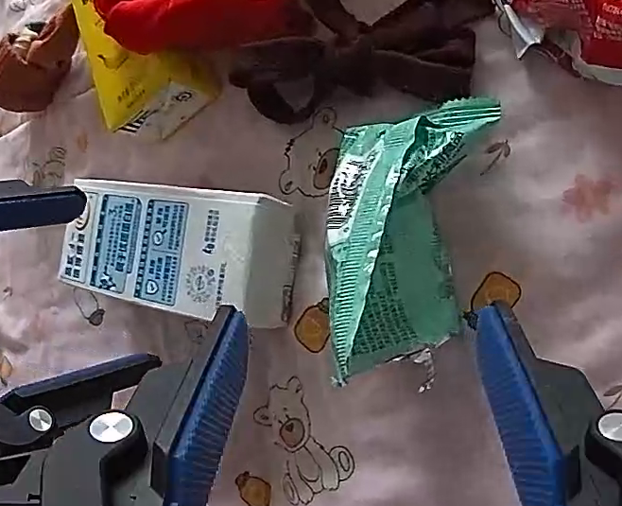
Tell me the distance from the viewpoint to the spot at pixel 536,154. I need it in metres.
Around 0.199 m.

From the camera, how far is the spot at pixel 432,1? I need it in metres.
That's 0.208 m.

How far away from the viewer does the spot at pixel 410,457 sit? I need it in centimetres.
About 21.9 cm from the camera.

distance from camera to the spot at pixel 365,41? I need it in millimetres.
Looks like 213 mm.

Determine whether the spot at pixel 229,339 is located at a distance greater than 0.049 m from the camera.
yes

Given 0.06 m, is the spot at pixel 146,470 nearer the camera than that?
no

